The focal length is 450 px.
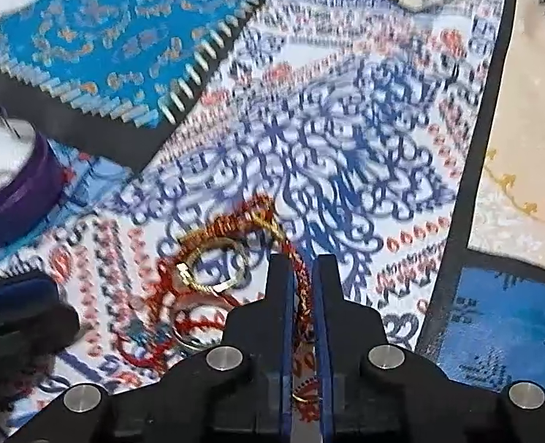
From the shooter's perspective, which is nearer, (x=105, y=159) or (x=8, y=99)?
(x=105, y=159)

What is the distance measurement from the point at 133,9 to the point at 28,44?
3.42 inches

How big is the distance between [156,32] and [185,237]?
0.623 feet

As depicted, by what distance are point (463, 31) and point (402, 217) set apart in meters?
0.110

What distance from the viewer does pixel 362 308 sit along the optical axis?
0.319ft

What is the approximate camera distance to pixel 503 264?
134 mm

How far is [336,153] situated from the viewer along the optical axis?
0.162 metres

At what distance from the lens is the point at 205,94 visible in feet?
0.822

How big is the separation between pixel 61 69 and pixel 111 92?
2.04 inches

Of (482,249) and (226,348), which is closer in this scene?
(226,348)

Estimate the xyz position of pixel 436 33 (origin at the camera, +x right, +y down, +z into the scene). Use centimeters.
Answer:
(7.7, -8.7, 18.9)

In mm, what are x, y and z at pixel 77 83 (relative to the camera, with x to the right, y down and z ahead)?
(-133, -89, 273)

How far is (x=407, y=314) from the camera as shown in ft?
0.427

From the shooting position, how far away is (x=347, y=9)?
0.860ft

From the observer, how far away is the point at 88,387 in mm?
73

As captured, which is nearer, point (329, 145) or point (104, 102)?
point (329, 145)

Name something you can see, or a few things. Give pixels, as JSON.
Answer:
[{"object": "red-and-gold cord", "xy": [301, 297]}]

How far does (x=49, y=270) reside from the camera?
0.520 feet
